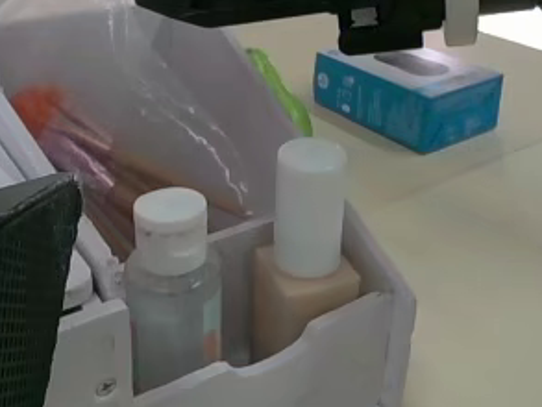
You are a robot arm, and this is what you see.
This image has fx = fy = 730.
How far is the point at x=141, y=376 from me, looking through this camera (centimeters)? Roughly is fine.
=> The z-distance from the camera to the point at x=141, y=376 is 25 cm.
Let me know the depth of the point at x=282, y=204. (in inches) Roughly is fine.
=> Looking through the camera, the point at x=282, y=204 is about 10 in away.
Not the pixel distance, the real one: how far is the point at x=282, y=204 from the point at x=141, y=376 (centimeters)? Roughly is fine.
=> The point at x=282, y=204 and the point at x=141, y=376 sit about 7 cm from each other.
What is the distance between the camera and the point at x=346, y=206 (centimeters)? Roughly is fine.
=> The point at x=346, y=206 sits 28 cm from the camera.
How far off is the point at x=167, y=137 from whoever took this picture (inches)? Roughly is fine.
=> The camera is separated from the point at x=167, y=137 by 13 in.
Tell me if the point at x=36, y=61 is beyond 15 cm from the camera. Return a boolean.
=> True
